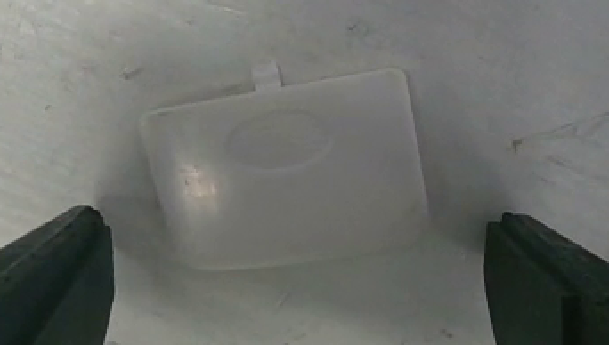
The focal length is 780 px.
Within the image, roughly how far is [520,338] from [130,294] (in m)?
0.079

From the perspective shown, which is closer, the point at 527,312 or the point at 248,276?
the point at 527,312

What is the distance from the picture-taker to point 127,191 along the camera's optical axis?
15.1cm

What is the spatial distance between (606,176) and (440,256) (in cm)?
3.5

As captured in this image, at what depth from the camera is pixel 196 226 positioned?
15.4 centimetres

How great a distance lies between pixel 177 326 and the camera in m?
0.167

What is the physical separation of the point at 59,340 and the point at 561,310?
0.076 metres

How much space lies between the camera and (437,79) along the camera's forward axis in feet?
0.451

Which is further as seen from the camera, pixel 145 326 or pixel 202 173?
pixel 145 326

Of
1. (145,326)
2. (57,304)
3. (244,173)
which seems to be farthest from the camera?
(145,326)

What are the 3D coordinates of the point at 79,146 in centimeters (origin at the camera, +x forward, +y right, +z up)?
(14.7, -4.3, 0.5)

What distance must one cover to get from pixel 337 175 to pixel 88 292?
1.97 inches

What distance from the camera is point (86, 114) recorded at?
0.472 feet

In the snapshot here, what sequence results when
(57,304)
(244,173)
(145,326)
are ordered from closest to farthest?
(57,304) → (244,173) → (145,326)

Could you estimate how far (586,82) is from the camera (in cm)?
13.6

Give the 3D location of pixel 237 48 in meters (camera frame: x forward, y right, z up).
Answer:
(0.137, -0.012, 0.022)

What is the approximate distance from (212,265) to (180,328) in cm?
1.8

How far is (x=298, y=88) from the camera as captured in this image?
5.37 inches

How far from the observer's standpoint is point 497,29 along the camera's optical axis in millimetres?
132

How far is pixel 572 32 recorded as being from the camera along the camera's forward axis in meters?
0.132

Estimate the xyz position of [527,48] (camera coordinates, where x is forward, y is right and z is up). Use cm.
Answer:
(13.4, 3.9, 2.2)
